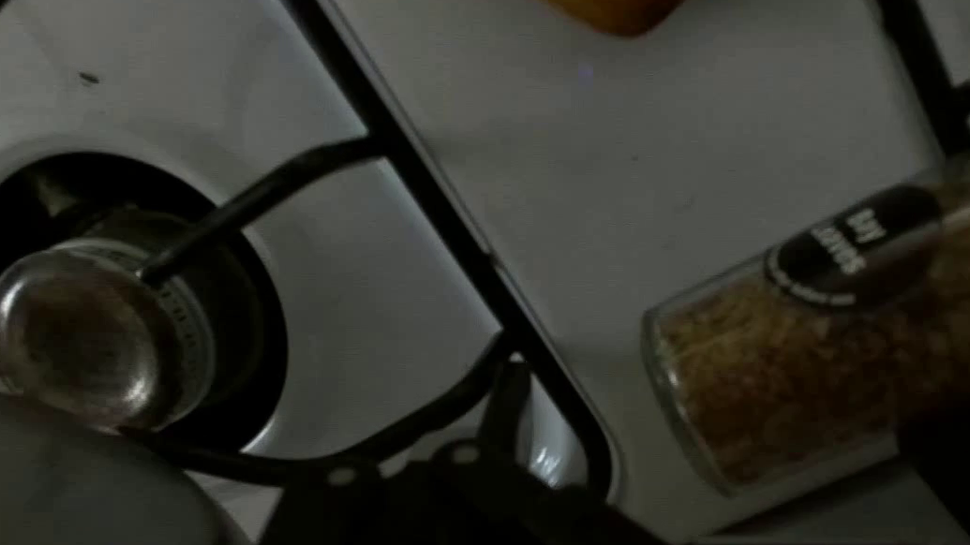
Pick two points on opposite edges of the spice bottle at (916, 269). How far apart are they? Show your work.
Actual size ≈ 3.9 cm
Opposite edges: (884, 190), (969, 396)
Size in the image = √((969 - 884)² + (396 - 190)²) = 223 px
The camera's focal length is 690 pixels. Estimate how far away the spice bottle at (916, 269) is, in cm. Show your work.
Depth = focal length × actual size / size in the image = 690 × 3.9 / 223 = 12.1 cm
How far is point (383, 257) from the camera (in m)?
0.191
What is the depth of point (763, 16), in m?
0.142
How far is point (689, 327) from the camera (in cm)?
12.4
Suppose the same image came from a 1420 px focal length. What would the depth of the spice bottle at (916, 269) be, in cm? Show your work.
Depth = focal length × actual size / size in the image = 1420 × 3.9 / 223 = 24.8 cm
